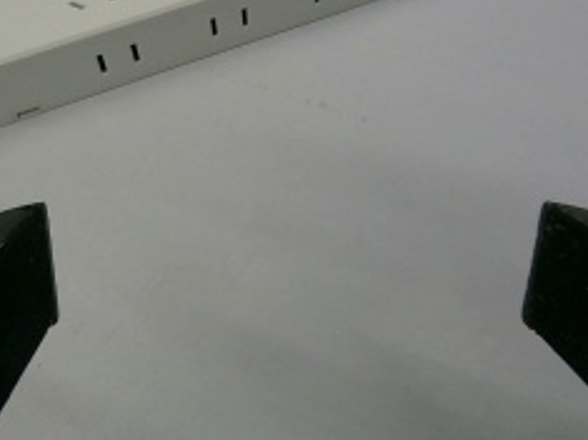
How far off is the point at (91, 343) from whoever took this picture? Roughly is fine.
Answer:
About 0.13 m.
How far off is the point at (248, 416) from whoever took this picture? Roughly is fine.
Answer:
About 0.12 m.
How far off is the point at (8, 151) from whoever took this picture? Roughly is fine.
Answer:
About 0.18 m.
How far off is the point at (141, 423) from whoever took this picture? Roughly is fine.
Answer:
About 0.12 m.
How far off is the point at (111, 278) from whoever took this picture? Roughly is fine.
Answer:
About 0.15 m.
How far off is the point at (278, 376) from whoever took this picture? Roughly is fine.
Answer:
About 0.13 m.
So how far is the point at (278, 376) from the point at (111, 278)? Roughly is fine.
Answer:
0.05 m
